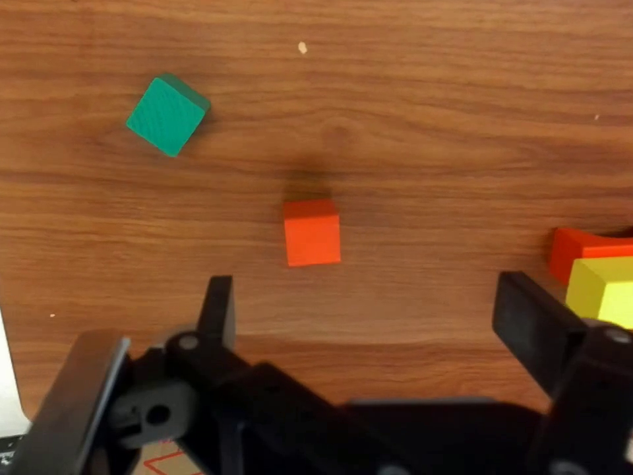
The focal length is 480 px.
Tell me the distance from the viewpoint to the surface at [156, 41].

9.7 in

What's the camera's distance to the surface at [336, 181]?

11.2 in

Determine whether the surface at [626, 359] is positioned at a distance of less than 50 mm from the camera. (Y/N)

N

